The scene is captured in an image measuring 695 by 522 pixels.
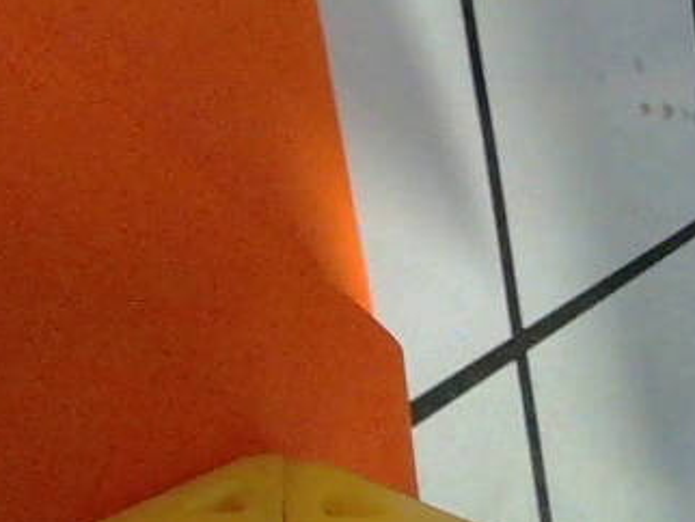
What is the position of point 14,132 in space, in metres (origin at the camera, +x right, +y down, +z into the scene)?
(-0.030, -0.012, 0.074)

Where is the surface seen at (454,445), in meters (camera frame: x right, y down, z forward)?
(0.016, 0.029, 0.138)

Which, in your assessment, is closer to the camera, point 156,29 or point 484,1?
point 156,29

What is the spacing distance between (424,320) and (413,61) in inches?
1.54

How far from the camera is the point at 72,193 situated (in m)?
0.078

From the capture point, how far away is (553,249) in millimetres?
161

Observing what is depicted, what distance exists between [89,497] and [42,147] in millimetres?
33

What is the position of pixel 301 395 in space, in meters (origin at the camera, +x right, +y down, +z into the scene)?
(-0.006, 0.015, 0.100)

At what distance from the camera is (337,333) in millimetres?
105

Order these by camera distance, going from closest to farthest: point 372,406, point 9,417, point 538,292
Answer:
point 9,417 < point 372,406 < point 538,292

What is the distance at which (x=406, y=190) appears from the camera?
0.128m

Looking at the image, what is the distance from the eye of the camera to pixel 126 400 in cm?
8.3

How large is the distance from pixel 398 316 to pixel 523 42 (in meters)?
0.059

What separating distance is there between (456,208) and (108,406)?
0.072 m

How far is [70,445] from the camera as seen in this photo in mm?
79

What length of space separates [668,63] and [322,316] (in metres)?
0.135

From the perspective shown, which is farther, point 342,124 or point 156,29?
point 342,124

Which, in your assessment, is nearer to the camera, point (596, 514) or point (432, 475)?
point (432, 475)

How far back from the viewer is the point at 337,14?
11.7cm

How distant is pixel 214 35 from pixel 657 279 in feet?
0.440

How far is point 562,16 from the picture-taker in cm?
16.3

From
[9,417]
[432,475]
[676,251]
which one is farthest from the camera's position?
[676,251]

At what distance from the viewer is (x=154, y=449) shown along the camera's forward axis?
0.086 meters
